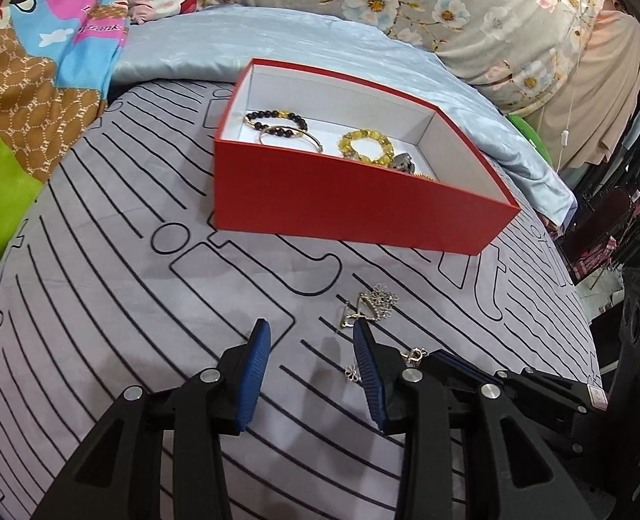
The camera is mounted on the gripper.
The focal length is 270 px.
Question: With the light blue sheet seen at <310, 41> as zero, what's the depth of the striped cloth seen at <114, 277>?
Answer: That's about -12.8 in.

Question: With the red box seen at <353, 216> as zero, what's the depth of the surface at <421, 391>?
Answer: That's about -3.8 in.

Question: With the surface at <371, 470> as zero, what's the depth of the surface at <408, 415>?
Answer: That's about -1.7 in.

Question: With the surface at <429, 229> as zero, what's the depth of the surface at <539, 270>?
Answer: That's about 2.8 in.

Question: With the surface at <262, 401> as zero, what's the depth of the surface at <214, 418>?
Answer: That's about -2.1 in.

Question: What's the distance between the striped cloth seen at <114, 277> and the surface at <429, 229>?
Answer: My estimate is 8.3 in.

